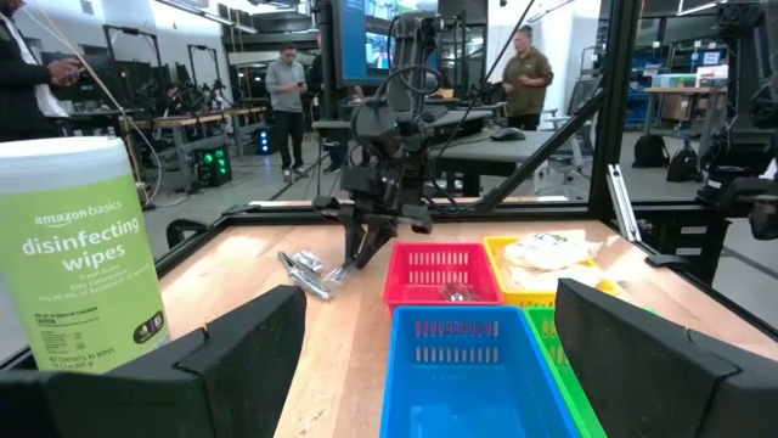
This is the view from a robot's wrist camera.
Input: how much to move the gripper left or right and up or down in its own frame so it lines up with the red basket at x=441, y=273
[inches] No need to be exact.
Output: The sideways and vertical offset from the gripper's axis to the red basket at x=441, y=273 is 2 inches to the right and 8 inches down.
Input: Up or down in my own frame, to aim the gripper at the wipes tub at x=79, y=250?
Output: In the tool frame, the vertical direction toward the wipes tub at x=79, y=250 is down.
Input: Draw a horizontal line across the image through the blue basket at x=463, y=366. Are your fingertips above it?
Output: Yes.
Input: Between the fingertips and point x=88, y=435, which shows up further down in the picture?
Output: In the picture, point x=88, y=435 appears further down.
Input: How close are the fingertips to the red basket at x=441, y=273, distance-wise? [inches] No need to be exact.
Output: Measured from the fingertips, the red basket at x=441, y=273 is 17 inches away.
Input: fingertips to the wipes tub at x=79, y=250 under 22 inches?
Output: yes
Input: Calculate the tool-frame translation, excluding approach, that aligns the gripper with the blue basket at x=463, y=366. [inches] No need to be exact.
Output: Aiming the tool tip at the blue basket at x=463, y=366 without moving forward requires 2 inches to the right and 8 inches down.
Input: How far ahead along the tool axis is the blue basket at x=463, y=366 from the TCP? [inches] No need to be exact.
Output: The axial distance from the jaws to the blue basket at x=463, y=366 is 9 inches.
